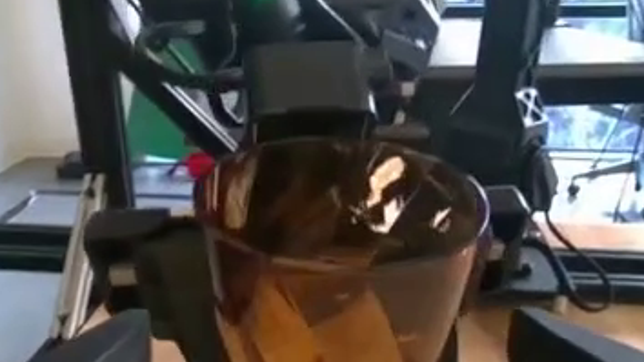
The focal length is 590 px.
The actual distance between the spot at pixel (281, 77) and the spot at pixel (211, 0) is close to 6.2 centimetres.
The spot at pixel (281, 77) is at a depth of 22.8 centimetres.
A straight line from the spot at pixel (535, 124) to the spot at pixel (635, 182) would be 267.5 centimetres long.
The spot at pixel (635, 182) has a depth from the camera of 283.6 centimetres.
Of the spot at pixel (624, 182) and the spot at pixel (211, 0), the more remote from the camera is the spot at pixel (624, 182).
